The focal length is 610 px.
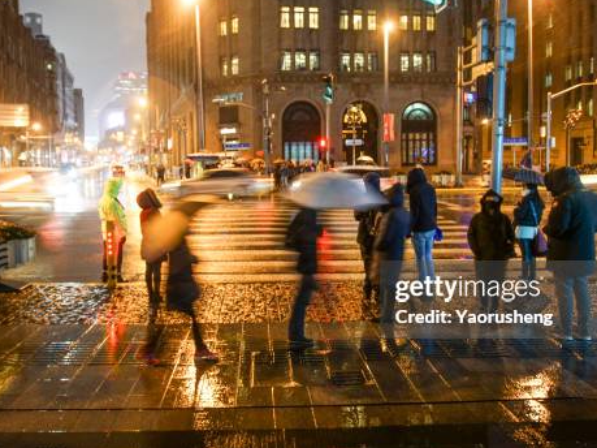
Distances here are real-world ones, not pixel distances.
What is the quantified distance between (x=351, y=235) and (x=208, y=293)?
25.5 ft

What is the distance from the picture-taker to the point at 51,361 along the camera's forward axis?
21.6ft

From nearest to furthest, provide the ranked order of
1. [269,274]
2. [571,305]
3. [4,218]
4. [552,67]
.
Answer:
1. [571,305]
2. [269,274]
3. [4,218]
4. [552,67]

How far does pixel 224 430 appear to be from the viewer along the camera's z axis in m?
4.93

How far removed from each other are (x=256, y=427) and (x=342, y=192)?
292 centimetres

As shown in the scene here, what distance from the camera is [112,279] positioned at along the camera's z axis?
34.4 ft

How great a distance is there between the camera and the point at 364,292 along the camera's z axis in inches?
376

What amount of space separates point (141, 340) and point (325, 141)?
133ft

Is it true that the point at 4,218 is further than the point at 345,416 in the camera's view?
Yes

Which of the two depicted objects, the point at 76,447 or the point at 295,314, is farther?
the point at 295,314

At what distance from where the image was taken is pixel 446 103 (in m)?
58.9

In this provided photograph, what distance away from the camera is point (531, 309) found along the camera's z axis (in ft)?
27.7

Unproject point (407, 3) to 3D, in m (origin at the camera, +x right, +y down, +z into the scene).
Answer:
(10.45, -21.09, 57.88)

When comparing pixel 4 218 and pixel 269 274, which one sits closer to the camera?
pixel 269 274

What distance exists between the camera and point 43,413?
526 cm

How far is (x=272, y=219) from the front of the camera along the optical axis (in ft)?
68.8

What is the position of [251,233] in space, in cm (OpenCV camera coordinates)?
(-133, 27, 1741)

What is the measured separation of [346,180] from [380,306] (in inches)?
85.6

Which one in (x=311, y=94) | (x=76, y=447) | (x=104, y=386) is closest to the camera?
(x=76, y=447)

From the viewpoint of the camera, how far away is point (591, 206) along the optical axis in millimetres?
6661

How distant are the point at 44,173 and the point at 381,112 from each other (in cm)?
2996

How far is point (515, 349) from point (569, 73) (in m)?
70.7

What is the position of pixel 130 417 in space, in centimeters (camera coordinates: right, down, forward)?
(-140, 161, 517)
